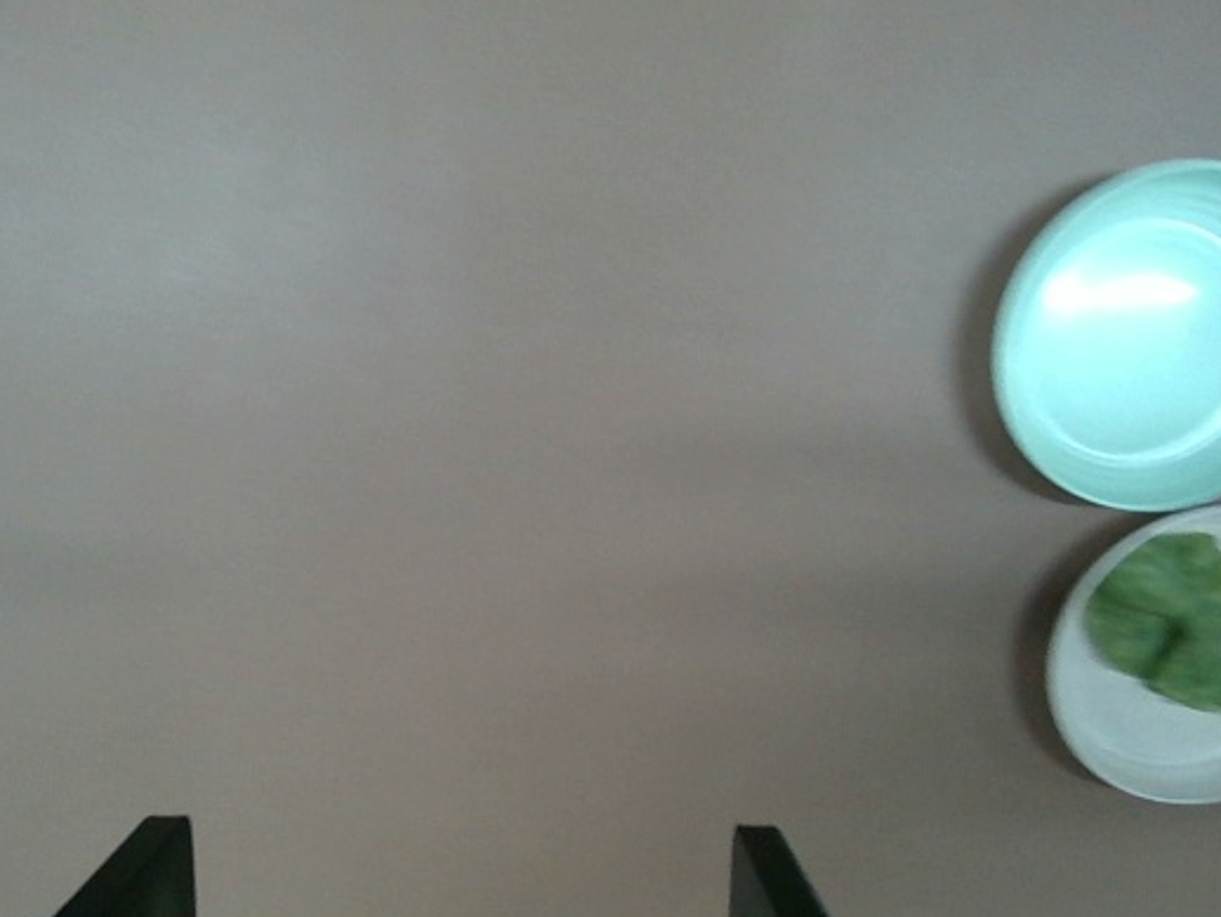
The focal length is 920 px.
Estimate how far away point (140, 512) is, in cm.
58.0
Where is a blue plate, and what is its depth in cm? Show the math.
Pixel: (1130, 354)
Opposite edges: (1130, 173), (1130, 508)
Size in the image = 508 - 173 = 335 px
True size ≈ 19.2 cm
Depth = focal length * true size / size in the image = 920 * 19.2 / 335 = 52.7 cm
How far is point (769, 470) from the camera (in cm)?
56.8
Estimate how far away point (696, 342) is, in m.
0.551
